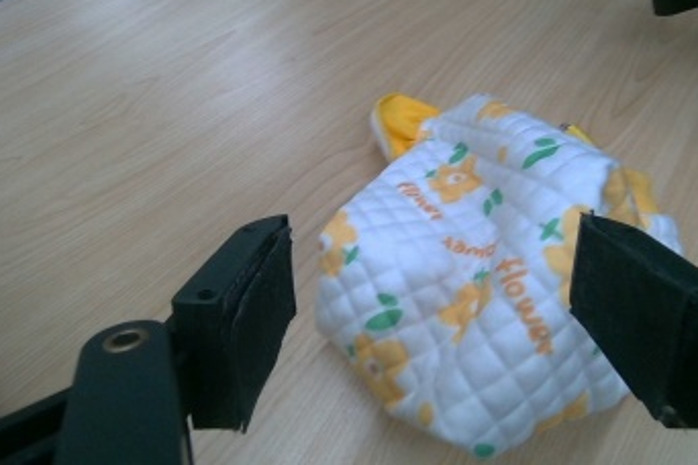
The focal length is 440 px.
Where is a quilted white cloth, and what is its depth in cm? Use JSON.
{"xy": [476, 357], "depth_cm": 13.5}
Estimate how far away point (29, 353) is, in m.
0.20
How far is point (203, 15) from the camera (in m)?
0.36
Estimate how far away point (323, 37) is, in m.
0.34
